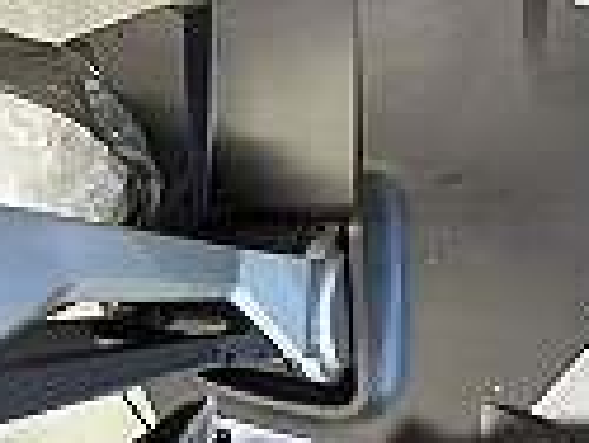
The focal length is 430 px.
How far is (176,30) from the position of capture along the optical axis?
459 millimetres

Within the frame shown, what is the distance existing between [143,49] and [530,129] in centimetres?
40.3

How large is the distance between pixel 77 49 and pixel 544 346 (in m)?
0.58

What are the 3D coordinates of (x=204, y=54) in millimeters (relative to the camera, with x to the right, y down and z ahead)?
(-100, -187, 473)

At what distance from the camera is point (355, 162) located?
0.42 meters

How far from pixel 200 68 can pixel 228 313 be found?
307mm

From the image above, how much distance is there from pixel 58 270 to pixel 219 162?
1.135 feet

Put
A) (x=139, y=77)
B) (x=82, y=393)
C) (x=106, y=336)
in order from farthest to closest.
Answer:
(x=139, y=77) > (x=106, y=336) > (x=82, y=393)

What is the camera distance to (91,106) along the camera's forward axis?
35.6 centimetres

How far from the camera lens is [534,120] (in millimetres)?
327

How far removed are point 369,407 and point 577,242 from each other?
21.7 centimetres

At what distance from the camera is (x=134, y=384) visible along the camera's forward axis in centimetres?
22.0

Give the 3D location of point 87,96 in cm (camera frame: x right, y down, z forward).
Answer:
(-17.5, -10.6, 35.8)

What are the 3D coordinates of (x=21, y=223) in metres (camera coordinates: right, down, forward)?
(-0.099, 0.001, 0.152)

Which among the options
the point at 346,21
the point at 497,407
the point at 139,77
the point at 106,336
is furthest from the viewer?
the point at 139,77

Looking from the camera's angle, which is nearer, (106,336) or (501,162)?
(106,336)

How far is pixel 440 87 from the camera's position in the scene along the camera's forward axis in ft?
1.15

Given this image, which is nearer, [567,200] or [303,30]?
[567,200]

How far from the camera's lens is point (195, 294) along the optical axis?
23.1 centimetres

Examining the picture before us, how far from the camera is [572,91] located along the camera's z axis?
313mm

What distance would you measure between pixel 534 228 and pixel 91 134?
354 millimetres

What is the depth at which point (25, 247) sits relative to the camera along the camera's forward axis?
0.15 metres

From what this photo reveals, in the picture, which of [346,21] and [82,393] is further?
[346,21]
